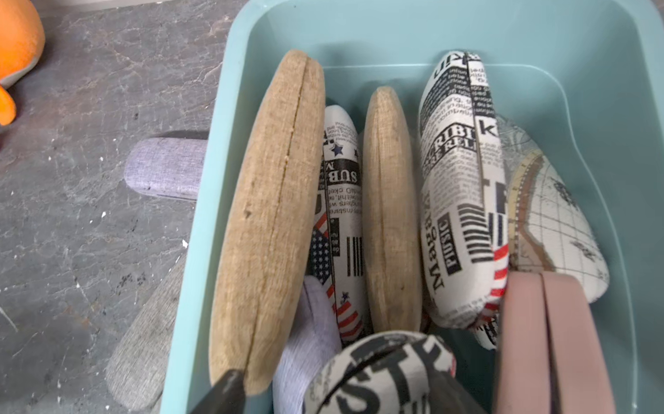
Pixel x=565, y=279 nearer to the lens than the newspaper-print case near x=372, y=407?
no
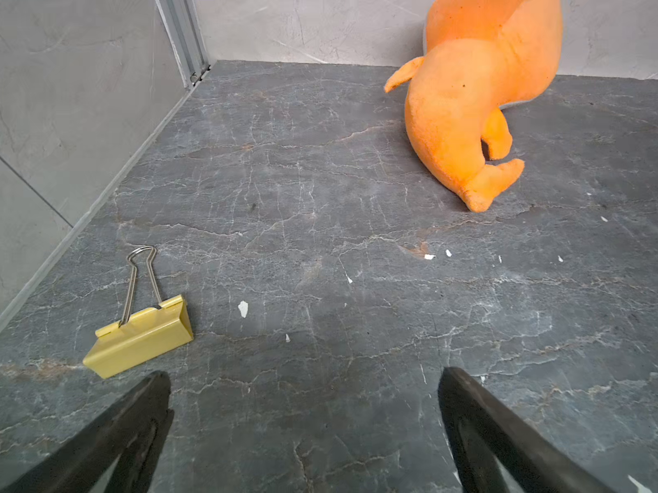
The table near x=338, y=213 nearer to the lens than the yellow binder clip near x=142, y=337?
no
